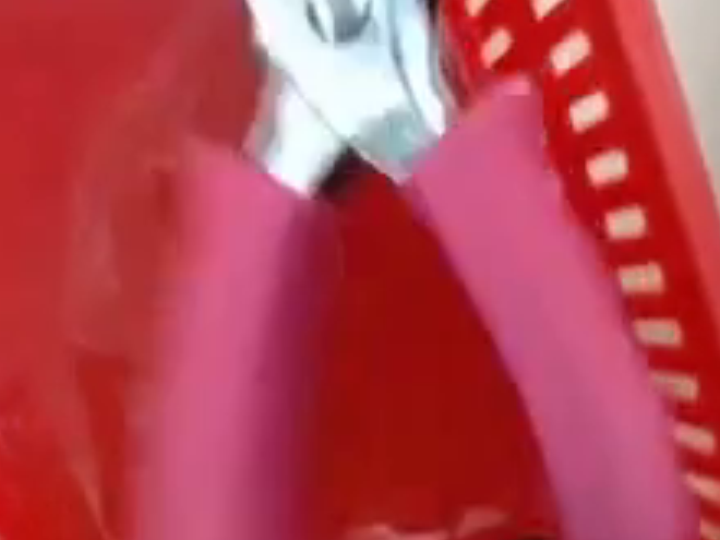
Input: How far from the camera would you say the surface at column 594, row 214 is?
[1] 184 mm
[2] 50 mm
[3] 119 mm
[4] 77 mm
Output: [3]
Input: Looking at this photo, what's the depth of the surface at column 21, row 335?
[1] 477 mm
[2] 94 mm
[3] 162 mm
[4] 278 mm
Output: [3]
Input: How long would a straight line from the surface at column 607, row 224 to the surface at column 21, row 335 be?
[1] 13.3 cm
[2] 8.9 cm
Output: [2]
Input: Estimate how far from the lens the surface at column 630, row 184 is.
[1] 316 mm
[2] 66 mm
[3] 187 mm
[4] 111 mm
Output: [4]
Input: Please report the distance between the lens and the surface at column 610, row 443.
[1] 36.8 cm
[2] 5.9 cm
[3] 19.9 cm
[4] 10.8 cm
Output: [4]
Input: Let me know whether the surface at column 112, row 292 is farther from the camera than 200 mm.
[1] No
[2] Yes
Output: [1]
